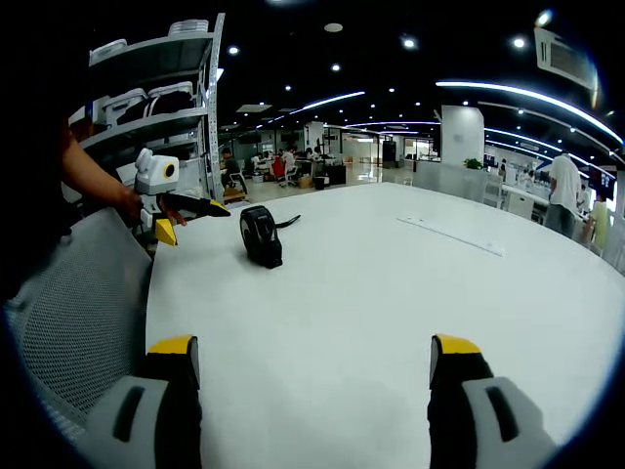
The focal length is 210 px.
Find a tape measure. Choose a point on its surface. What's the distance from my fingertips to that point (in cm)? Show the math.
Where the fingertips would meet: at (322, 335), depth ≈ 12.5 cm
Tape measure: at (261, 235), depth ≈ 32.0 cm
Forward = object depth − fingertip depth = 32.0 − 12.5 = 19.5 cm
Right of the fingertips ≈ -9.1 cm
Down from the fingertips ≈ -7.0 cm
Straight-line distance = √(forward² + right² + down²) = √(19.5² + (-9.1)² + (-7.0)²) = 22.6 cm
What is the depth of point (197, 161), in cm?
108.3
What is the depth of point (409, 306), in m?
0.23
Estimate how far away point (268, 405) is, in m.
0.13
